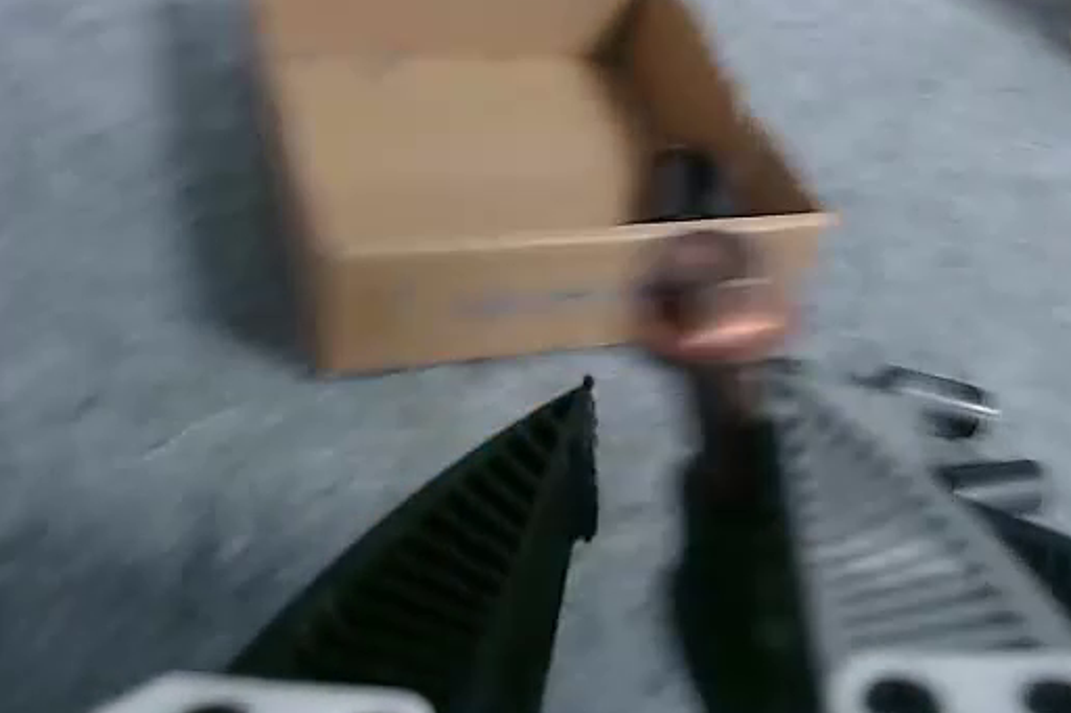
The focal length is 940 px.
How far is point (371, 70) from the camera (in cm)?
35.9
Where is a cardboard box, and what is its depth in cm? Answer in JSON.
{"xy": [471, 99], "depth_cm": 36.4}
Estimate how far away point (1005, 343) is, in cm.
35.3
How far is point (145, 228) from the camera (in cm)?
28.0
